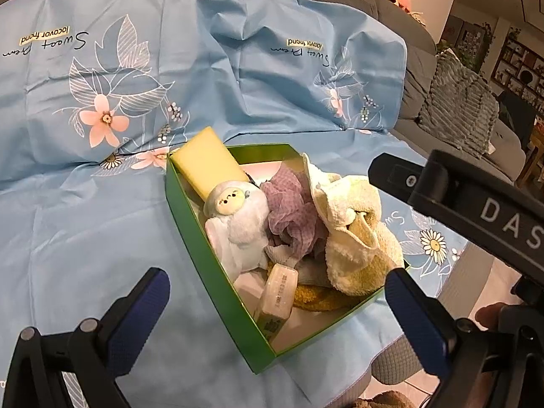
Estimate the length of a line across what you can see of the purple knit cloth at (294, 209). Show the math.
Actual size ≈ 4.9 cm
Opposite edges: (268, 219), (313, 203)
Apparent size = √((313 − 268)² + (219 − 203)²) = 48 px
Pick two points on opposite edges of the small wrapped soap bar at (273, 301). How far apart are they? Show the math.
Actual size ≈ 2.7 cm
Opposite edges: (260, 297), (292, 309)
Apparent size = √((292 − 260)² + (309 − 297)²) = 34 px
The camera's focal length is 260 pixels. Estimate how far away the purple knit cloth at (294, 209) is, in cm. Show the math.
Depth = focal length × actual size ÷ apparent size = 260 × 4.9 ÷ 48 = 26.5 cm
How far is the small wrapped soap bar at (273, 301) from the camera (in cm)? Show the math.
Depth = focal length × actual size ÷ apparent size = 260 × 2.7 ÷ 34 = 20.6 cm
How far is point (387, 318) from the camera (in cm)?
29.4
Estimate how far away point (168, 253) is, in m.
0.284
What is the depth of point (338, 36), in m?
0.549
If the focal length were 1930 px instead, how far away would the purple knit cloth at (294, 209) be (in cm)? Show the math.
Depth = focal length × actual size ÷ apparent size = 1930 × 4.9 ÷ 48 = 197.0 cm
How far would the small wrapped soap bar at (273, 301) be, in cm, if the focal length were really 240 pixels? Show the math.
Depth = focal length × actual size ÷ apparent size = 240 × 2.7 ÷ 34 = 19.1 cm
